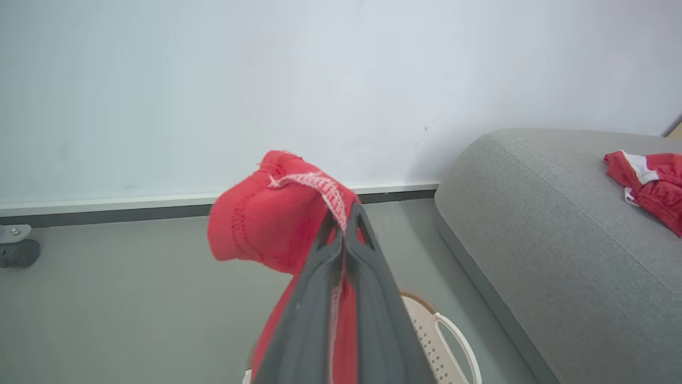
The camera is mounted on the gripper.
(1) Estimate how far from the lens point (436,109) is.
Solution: 617 mm.
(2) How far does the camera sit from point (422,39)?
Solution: 496 mm.
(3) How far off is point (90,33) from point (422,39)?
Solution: 556 mm.
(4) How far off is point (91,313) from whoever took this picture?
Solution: 423 mm.
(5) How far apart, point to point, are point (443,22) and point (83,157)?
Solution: 734 mm.
